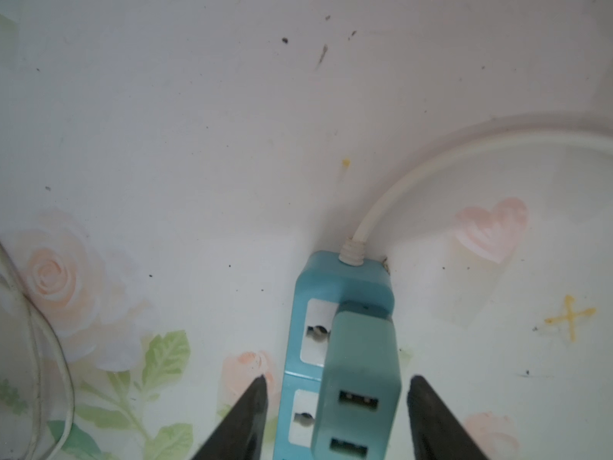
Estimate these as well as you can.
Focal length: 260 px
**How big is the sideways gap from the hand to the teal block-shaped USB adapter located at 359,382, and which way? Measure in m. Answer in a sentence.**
The left/right displacement of the teal block-shaped USB adapter located at 359,382 relative to the tool tip is 0.006 metres to the right.

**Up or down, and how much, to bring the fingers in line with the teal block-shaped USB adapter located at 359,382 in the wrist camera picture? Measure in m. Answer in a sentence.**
In the gripper's own frame, the teal block-shaped USB adapter located at 359,382's up/down displacement from the approach line is 0.013 metres up.

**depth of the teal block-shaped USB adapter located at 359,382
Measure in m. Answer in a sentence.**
The distance from the camera to the teal block-shaped USB adapter located at 359,382 is 0.083 metres.

